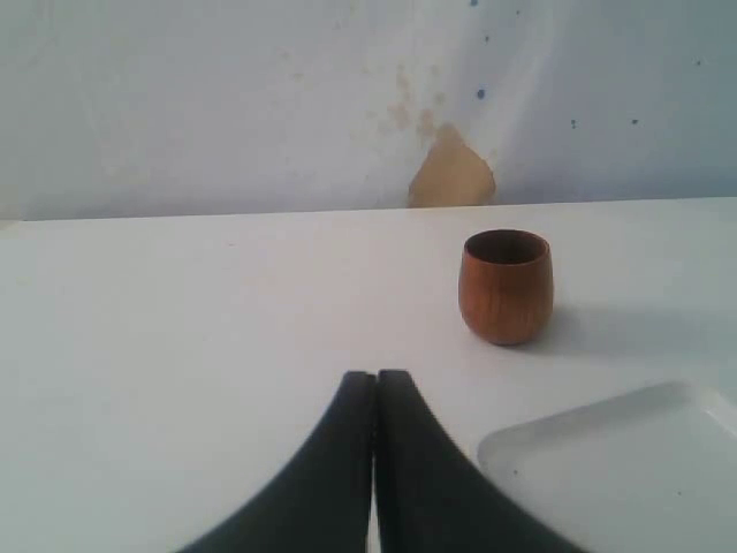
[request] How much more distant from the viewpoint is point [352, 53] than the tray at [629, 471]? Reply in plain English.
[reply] Roughly 0.363 meters farther from the camera.
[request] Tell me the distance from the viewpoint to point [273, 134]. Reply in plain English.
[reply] It's 0.748 meters away.
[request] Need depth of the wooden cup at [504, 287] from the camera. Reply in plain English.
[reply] Maybe 0.418 meters.
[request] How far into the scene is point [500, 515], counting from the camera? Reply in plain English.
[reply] 0.067 meters or so.
